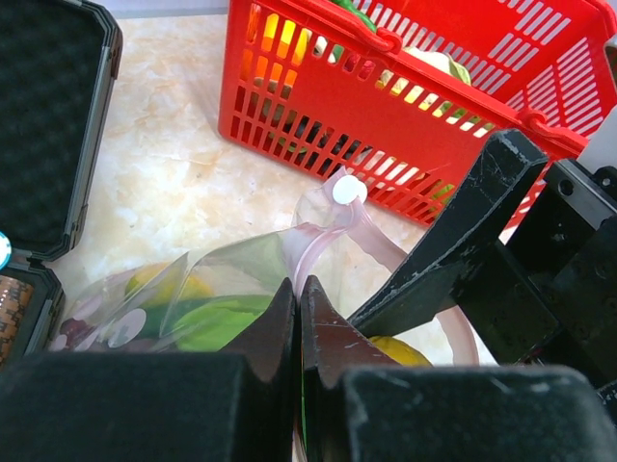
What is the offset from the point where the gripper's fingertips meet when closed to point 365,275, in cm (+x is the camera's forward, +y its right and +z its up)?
(36.9, 7.3, -3.6)

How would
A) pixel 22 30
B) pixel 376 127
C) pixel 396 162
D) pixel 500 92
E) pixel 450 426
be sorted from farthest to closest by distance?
pixel 500 92 > pixel 396 162 > pixel 376 127 > pixel 22 30 > pixel 450 426

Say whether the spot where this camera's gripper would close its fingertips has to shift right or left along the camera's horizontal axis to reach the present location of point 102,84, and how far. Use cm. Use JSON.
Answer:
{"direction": "left", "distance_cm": 16.4}

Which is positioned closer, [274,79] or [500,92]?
[274,79]

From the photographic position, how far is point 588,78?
1.693 feet

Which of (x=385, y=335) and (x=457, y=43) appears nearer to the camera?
(x=385, y=335)

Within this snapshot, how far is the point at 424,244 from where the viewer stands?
6.88 inches

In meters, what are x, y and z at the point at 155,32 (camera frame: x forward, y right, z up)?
(0.571, -0.213, 0.277)

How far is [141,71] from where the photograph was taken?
53.3cm

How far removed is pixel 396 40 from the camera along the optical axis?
0.330 metres

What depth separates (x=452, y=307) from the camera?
216mm

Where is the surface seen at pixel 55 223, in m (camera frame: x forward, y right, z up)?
(0.348, -0.215, 0.006)

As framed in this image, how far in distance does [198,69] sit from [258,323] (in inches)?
21.56

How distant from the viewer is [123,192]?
0.453 m

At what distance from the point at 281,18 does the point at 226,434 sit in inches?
14.43

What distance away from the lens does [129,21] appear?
0.564 metres

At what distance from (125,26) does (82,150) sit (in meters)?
0.318

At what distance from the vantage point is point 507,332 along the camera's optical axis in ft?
0.608

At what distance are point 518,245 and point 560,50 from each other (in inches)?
21.43

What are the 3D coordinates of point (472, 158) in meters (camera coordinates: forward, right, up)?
(0.437, 0.172, 0.076)

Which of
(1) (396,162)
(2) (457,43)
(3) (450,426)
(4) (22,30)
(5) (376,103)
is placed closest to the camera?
(3) (450,426)

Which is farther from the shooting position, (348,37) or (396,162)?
(396,162)

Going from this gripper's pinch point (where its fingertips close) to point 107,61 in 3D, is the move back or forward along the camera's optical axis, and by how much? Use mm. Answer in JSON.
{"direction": "forward", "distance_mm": 175}

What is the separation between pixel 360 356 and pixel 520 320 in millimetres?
125

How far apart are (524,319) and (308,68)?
29.8 centimetres

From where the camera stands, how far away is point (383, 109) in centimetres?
40.9

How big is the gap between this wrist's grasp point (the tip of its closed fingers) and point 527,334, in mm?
101
